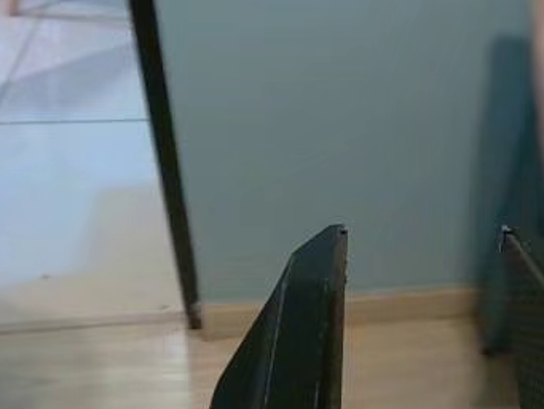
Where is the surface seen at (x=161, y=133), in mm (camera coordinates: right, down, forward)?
(-124, -83, 774)

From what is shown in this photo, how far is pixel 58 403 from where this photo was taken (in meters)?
0.948

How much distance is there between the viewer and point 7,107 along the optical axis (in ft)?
4.550

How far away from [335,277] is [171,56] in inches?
25.24

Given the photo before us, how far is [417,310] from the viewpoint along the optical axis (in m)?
0.998

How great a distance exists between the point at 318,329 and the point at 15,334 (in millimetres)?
1025

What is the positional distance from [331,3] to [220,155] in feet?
0.778

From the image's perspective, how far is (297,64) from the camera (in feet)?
2.309

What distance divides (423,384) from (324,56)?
0.512m

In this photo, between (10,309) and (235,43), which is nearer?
(235,43)

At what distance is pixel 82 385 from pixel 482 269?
58.9 centimetres

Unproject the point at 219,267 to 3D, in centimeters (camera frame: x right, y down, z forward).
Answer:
(-7.0, 8.6, 93.1)

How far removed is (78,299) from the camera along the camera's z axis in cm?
106.2

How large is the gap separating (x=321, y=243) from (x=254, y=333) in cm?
2.3

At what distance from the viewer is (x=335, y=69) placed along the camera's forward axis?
0.708 m

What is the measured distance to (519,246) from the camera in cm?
9.8

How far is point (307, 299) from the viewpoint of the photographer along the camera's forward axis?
86 mm

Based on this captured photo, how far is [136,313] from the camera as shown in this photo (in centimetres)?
104.2

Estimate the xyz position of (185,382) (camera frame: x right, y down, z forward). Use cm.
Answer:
(-11.8, 25.0, 96.1)
